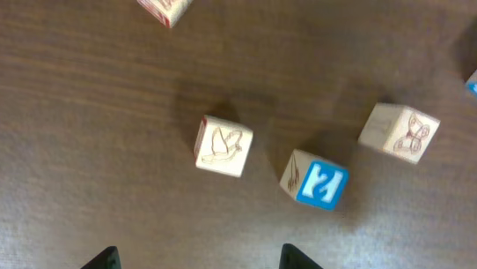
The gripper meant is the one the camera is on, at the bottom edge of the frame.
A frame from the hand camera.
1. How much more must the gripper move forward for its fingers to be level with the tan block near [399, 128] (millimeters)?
About 106 millimeters
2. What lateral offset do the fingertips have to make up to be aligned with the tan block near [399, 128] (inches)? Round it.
5 inches to the right
